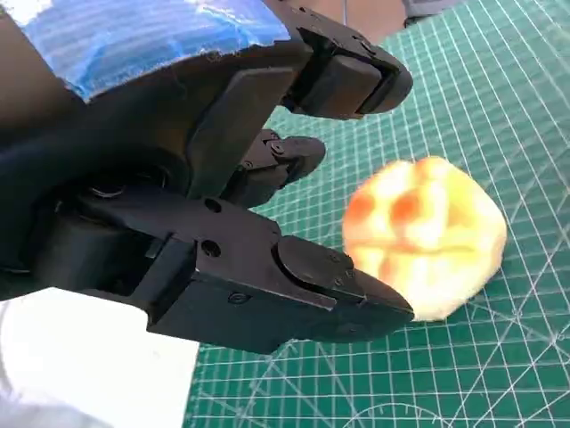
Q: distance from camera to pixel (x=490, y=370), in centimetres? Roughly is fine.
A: 15 cm
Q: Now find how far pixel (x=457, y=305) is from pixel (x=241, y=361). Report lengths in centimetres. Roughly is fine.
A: 13 cm
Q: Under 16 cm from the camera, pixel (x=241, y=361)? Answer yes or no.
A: No
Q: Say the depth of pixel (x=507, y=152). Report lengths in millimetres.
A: 200 mm
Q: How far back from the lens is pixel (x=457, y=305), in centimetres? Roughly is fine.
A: 15 cm
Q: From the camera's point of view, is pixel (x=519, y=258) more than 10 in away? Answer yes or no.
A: No
